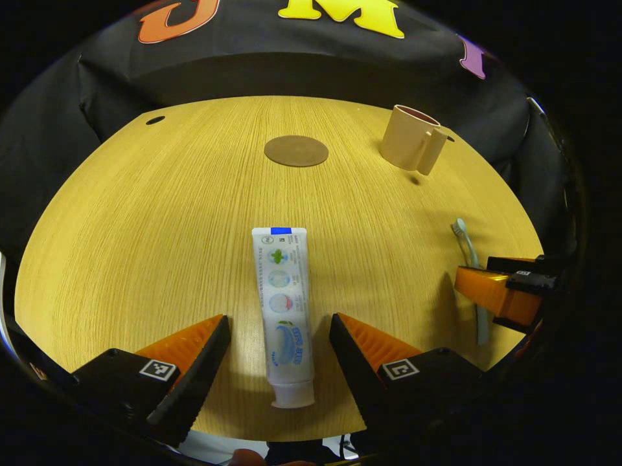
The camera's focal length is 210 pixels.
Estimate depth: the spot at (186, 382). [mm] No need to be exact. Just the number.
53

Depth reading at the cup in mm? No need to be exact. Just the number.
234

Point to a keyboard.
not found

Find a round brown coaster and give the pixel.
(296, 151)

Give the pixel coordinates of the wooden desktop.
(156, 221)

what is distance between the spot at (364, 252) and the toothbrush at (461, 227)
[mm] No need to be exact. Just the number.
141

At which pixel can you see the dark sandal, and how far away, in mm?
dark sandal not visible

